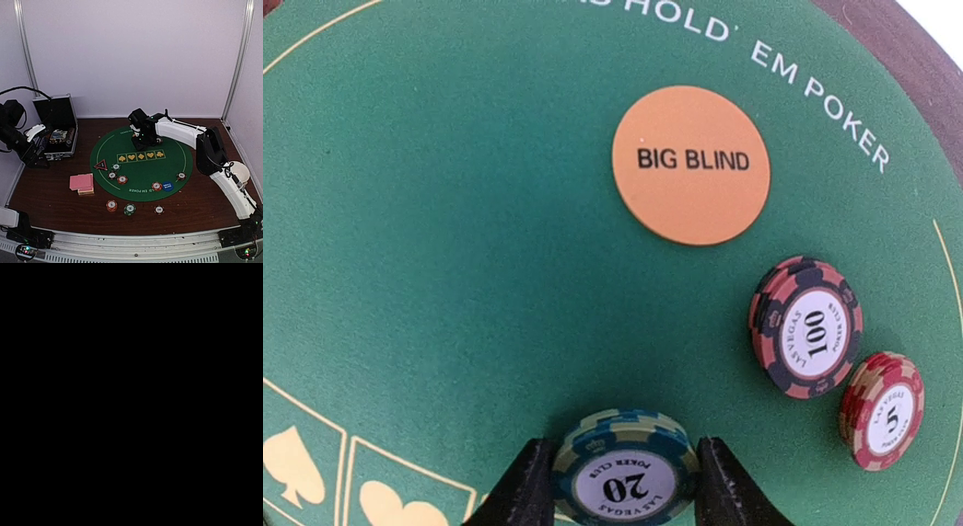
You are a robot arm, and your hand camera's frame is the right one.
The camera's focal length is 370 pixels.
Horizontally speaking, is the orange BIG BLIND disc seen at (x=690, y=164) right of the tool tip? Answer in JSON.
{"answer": true}

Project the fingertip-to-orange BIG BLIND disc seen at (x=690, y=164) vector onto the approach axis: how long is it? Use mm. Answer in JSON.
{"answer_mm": 42}

